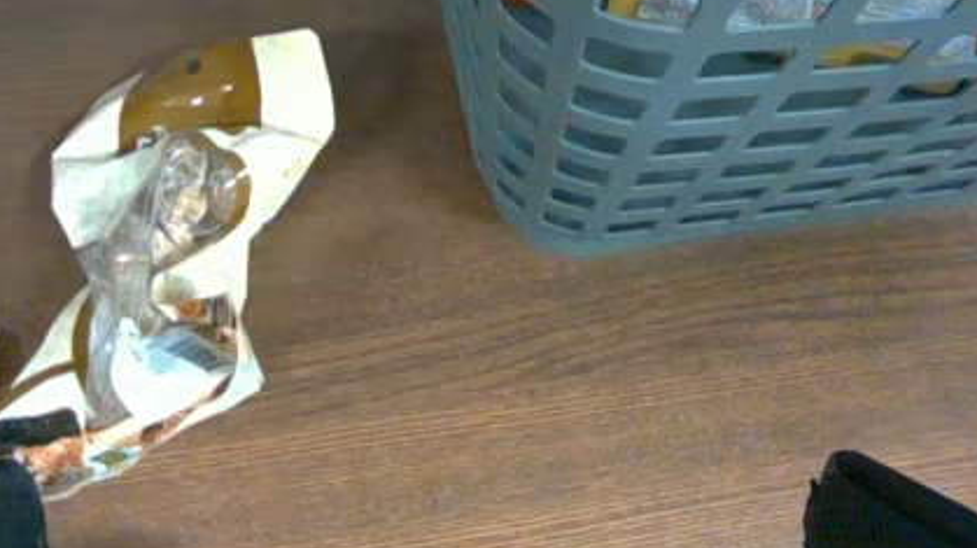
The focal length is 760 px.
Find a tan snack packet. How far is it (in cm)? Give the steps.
Location: (194, 143)
Edges: (94, 482), (223, 46)
Size in pixels = sqrt((223 - 94)^2 + (482 - 46)^2) = 455 px
True size ≈ 19.5 cm
Distance = focal length * true size / size in pixels = 760 * 19.5 / 455 = 32.6 cm
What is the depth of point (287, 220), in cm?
36.7
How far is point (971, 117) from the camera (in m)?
0.262
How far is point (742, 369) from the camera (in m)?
0.340
